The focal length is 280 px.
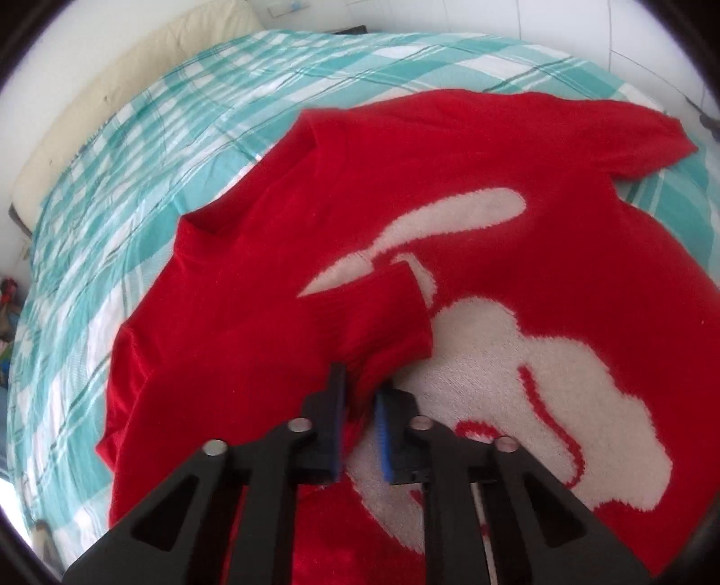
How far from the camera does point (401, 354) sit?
0.121 m

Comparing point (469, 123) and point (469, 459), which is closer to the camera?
point (469, 459)

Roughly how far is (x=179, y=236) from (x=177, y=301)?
5.6 centimetres

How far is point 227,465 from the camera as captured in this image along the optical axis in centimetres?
6.2

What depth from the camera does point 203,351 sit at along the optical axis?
0.467 feet

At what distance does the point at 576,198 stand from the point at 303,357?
0.640ft

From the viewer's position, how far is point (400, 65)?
0.990 feet

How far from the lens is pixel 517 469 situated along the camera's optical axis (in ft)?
0.181

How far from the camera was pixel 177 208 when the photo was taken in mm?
261

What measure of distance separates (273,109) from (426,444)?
1.456 feet

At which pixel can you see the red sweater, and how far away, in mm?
(450, 224), 146 mm

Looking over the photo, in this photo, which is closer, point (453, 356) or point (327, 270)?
point (453, 356)

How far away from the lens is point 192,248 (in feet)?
0.616

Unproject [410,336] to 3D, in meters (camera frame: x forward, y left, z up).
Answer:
(0.125, -0.024, -0.017)

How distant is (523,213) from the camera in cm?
13.8

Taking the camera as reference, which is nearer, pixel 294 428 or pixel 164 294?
pixel 294 428

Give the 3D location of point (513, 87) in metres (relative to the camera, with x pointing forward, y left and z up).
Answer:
(0.218, -0.186, 0.250)

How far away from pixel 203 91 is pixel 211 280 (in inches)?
39.21
